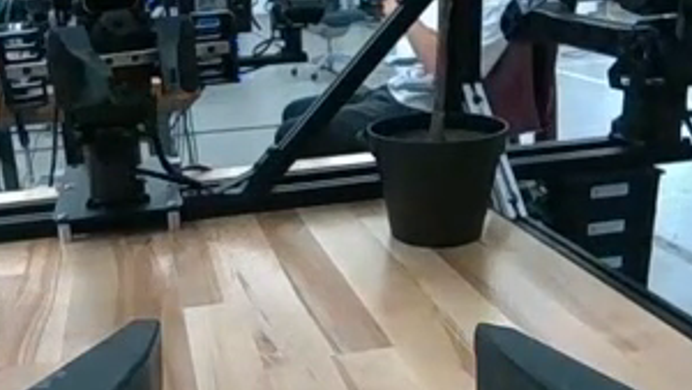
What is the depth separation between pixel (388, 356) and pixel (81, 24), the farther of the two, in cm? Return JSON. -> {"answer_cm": 13.8}
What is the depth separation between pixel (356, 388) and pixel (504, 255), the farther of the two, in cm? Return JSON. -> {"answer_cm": 20.3}
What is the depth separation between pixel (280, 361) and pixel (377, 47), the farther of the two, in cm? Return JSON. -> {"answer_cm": 27.0}
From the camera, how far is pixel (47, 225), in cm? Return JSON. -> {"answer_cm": 73.8}
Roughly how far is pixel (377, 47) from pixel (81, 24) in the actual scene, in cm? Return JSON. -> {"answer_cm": 29.0}
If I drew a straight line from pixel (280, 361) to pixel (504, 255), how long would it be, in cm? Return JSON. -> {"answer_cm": 25.5}
